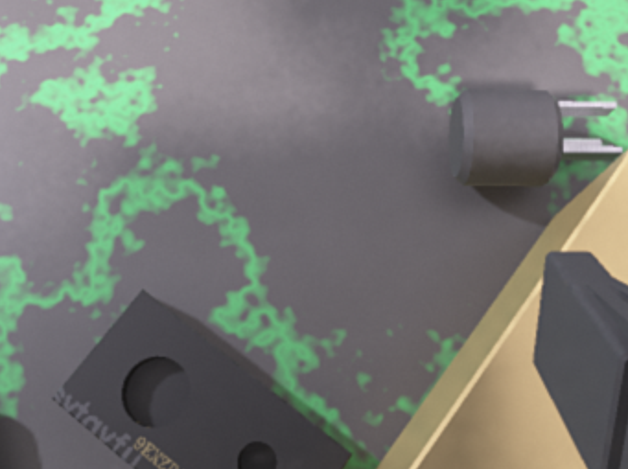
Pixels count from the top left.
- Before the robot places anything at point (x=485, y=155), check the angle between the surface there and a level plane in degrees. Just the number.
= 44
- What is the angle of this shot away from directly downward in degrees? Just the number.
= 15
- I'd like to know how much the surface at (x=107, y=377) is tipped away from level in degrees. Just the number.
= 0
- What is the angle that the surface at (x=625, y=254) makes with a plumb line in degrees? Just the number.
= 90
